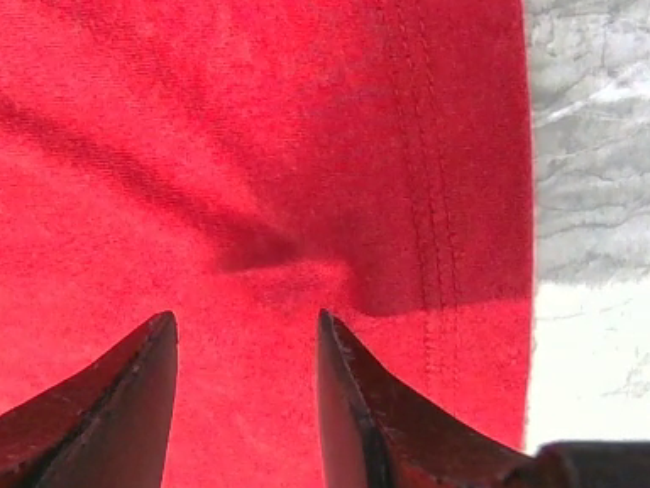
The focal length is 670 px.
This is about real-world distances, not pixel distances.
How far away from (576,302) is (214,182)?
0.088 metres

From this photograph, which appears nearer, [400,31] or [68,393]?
[68,393]

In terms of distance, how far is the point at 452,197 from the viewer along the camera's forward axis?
5.70 inches

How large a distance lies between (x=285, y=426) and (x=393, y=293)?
0.202ft

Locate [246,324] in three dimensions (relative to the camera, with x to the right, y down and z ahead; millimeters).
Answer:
(-21, 21, 176)

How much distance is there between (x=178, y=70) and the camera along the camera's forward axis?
5.33 inches

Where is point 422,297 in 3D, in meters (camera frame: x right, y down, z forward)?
(0.023, 0.013, 0.161)

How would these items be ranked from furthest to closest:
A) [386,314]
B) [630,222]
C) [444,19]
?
[386,314] → [630,222] → [444,19]

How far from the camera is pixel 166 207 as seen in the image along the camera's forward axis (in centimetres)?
15.6

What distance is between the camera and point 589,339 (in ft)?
0.538

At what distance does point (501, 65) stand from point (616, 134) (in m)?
0.027

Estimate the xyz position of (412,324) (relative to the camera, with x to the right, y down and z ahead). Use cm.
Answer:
(2.1, 2.0, 16.6)

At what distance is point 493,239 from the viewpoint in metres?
0.150

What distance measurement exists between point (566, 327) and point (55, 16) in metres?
0.134

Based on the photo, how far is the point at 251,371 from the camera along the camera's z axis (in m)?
0.186

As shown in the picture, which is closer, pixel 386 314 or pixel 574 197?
pixel 574 197

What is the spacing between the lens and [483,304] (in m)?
0.160

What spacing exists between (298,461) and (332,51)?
0.129 meters

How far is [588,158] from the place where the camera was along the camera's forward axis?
0.137 meters

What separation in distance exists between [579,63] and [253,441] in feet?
0.458

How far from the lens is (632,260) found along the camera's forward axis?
0.150 m

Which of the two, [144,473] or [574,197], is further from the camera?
[574,197]

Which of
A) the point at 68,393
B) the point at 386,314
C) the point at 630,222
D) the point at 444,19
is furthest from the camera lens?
the point at 386,314
